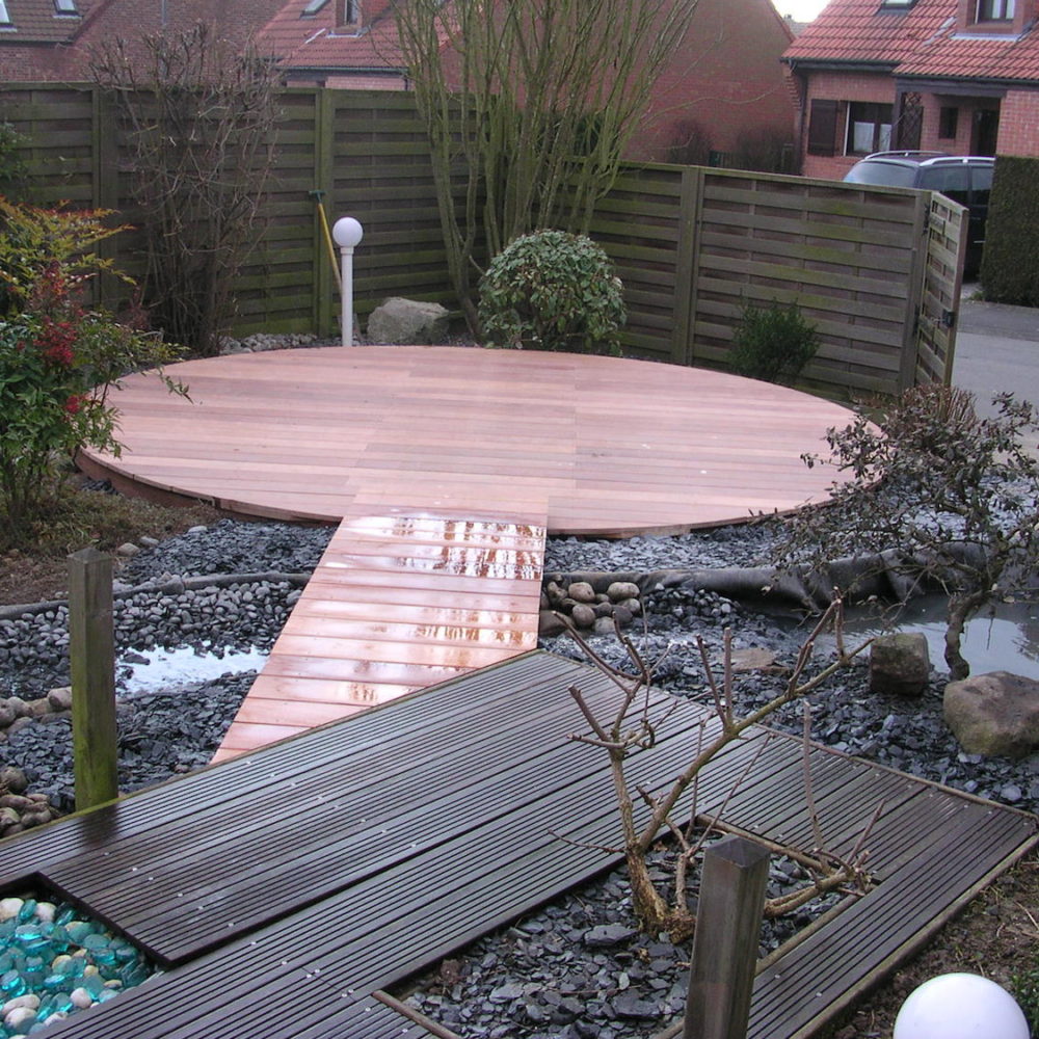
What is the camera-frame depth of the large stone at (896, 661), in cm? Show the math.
Edge pixels: (901, 632), (901, 696)
Physical size across the line of sight ≈ 17.8 cm
Apparent size = 696 - 632 = 64 px
Focal length ≈ 1370 px
Depth = focal length * physical size / apparent size = 1370 * 17.8 / 64 = 381.0 cm
